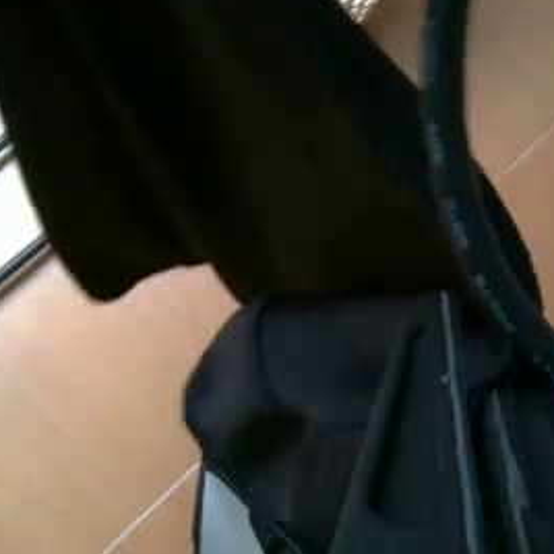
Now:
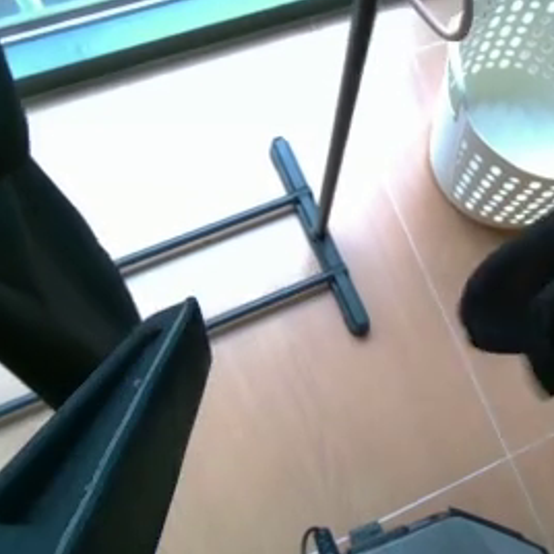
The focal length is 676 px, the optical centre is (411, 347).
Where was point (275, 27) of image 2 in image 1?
out of view
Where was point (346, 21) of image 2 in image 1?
out of view
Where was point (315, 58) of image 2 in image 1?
out of view
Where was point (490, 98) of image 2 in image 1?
out of view
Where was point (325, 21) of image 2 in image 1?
out of view
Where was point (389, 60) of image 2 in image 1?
out of view
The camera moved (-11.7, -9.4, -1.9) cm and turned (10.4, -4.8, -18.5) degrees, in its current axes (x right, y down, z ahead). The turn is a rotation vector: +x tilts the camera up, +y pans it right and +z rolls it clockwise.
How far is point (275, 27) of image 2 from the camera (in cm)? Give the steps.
In image 1: out of view, so can't triangulate
Estimated depth: about 132.6 cm
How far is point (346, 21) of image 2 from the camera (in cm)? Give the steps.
In image 1: out of view, so can't triangulate
Estimated depth: about 135.9 cm
